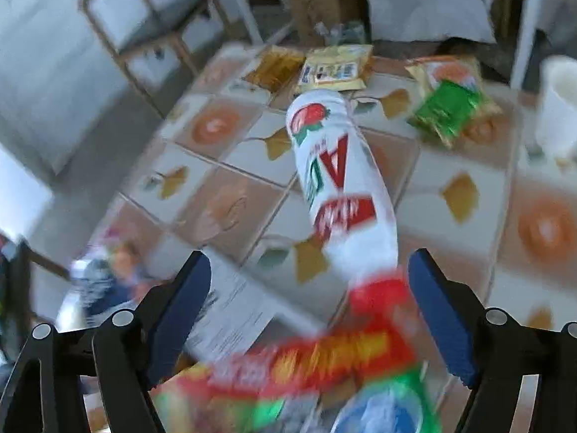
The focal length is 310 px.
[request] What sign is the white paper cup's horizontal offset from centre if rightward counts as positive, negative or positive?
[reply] positive
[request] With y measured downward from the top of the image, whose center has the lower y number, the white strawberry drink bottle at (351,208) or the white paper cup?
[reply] the white paper cup
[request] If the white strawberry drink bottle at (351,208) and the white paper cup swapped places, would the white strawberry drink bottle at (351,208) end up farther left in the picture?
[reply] no
